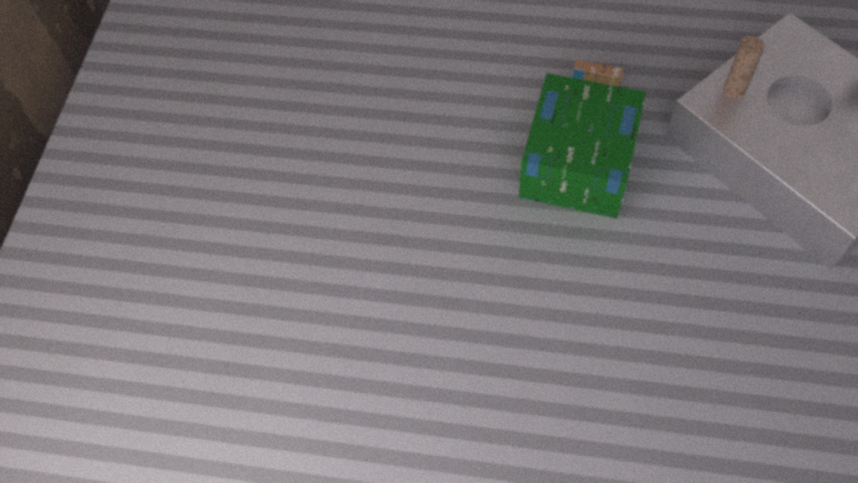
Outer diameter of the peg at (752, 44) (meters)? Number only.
0.019
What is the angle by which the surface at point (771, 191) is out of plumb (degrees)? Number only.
0
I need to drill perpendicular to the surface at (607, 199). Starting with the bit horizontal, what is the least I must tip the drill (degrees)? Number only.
0
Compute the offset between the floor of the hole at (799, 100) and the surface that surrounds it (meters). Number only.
0.016
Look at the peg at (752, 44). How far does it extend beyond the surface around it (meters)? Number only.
0.055
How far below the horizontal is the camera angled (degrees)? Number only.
60
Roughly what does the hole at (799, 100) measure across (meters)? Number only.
0.053
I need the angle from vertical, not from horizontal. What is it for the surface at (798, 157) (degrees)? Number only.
90
